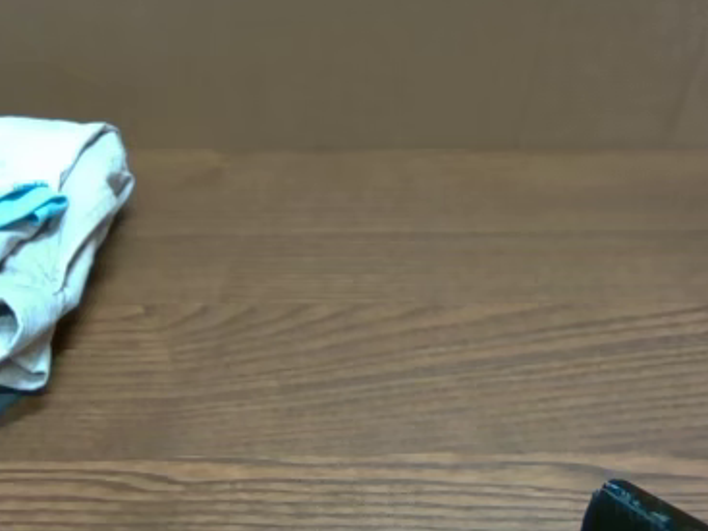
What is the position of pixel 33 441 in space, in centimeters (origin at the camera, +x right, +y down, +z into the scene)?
(-15.4, 8.4, 28.5)

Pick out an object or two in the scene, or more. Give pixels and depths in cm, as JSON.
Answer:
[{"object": "beige garment", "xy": [2, 261], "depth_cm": 32.6}]

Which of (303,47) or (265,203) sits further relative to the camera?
(303,47)

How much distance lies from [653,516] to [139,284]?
363mm

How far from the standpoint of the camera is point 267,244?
45.0 centimetres

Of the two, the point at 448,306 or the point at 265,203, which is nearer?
the point at 448,306

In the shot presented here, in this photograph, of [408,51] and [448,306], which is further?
[408,51]

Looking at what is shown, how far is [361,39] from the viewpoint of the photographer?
0.558 meters

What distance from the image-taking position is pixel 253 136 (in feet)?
1.960

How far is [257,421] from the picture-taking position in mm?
308

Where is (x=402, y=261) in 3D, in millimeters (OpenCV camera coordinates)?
(32, -2, 443)

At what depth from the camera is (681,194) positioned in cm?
55.7

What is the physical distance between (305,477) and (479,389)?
11.0 cm

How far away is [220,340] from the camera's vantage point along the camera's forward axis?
357mm

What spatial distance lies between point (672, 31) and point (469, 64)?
0.583 ft

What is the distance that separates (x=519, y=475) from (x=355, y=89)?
0.396 meters

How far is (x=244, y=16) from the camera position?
53.8 cm

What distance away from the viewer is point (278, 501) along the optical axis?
0.887ft
